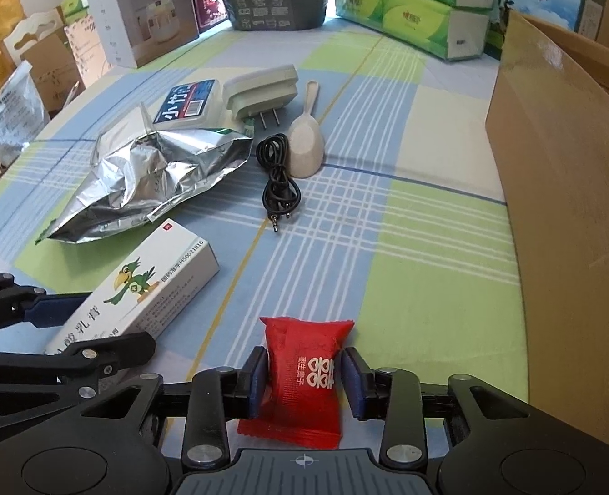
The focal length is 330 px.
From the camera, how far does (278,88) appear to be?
0.265 m

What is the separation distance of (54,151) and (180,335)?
0.335 m

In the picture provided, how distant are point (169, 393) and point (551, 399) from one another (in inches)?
6.31

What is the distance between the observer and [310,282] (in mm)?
198

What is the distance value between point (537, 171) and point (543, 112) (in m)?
0.038

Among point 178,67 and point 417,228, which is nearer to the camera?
point 417,228

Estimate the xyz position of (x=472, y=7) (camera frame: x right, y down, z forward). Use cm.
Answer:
(22.0, -32.4, 32.7)

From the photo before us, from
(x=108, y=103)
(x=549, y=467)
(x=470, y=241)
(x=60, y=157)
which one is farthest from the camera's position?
(x=108, y=103)

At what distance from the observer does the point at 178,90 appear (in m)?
0.305

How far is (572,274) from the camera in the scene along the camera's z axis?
0.122 meters

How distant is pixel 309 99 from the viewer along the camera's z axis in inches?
12.71

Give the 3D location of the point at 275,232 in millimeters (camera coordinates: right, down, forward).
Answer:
(-19, -10, 223)

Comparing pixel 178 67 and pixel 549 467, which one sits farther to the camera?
pixel 178 67

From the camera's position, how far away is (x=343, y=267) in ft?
0.666

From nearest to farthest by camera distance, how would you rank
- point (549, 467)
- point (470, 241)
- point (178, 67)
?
1. point (549, 467)
2. point (470, 241)
3. point (178, 67)

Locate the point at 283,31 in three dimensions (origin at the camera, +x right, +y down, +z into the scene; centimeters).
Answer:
(-3.4, -35.8, 48.2)

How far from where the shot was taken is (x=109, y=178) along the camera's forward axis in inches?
8.35

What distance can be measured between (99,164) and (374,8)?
0.463 m

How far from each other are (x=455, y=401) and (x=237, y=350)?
0.125 metres

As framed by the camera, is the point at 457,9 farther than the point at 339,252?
Yes

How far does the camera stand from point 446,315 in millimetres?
178

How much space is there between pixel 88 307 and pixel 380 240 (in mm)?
181

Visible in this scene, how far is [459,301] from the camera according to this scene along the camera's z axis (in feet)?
0.600
